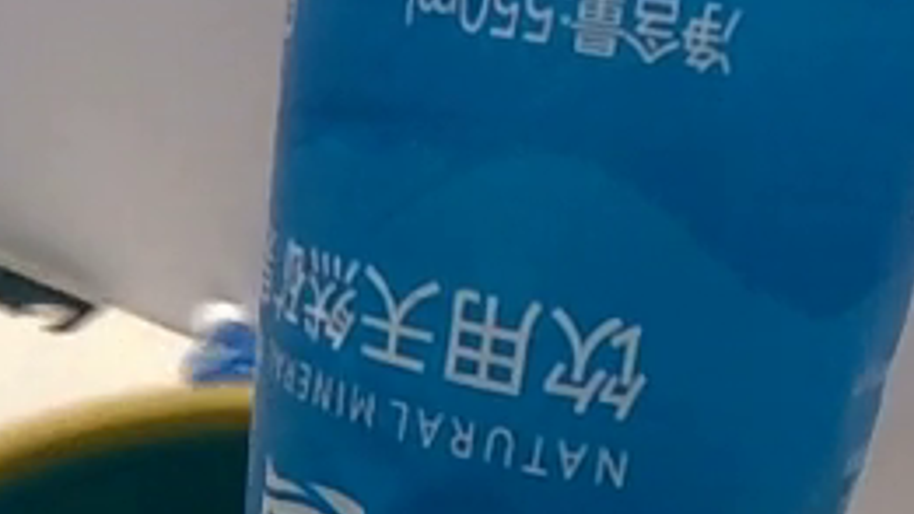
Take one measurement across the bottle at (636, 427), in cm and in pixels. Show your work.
Physical size ~ 5.2 cm
Endpoints: (257, 384), (862, 453)
Size in the image = sqrt((862 - 257)**2 + (453 - 384)**2) = 609 px
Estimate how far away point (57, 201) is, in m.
0.819
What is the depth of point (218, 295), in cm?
79.5
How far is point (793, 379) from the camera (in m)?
0.107
